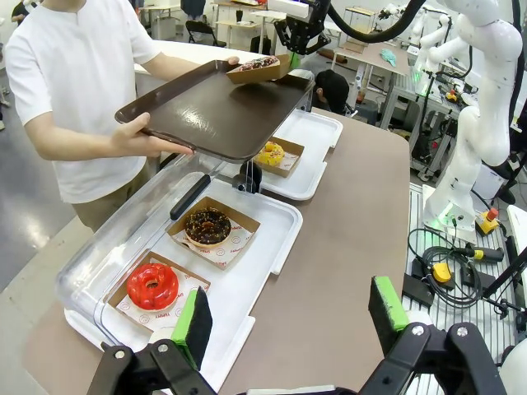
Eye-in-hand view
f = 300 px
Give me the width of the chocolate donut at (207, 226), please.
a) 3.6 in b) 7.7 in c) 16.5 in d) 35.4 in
a
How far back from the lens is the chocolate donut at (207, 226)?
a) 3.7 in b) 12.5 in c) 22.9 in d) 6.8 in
c
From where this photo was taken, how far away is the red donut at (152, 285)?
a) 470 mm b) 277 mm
a
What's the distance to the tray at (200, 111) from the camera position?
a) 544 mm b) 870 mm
a
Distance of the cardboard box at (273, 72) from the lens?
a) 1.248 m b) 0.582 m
b
